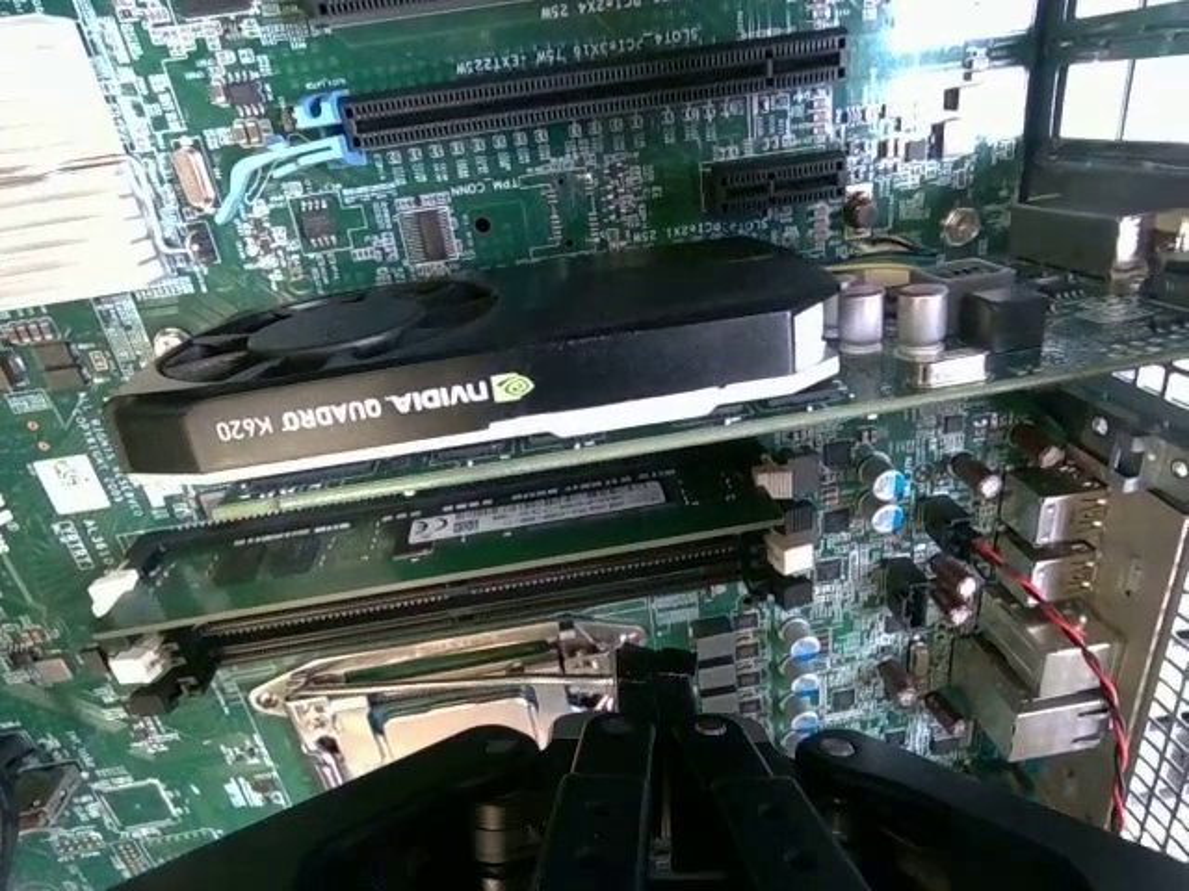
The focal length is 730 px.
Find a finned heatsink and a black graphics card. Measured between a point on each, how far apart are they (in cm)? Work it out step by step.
Finned heatsink: pixel (77, 232), depth: about 12.8 cm
Black graphics card: pixel (634, 338), depth: about 8.5 cm
Gap across the image: about 9.9 cm
Depth gap = 12.8 - 8.5 = 4.3 cm
Distance = sqrt(gap across the image^2 + depth gap^2) = sqrt(9.9^2 + 4.3^2) = 10.8 cm
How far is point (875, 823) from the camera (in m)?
0.092
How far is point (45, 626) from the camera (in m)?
0.174
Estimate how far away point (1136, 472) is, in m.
0.156
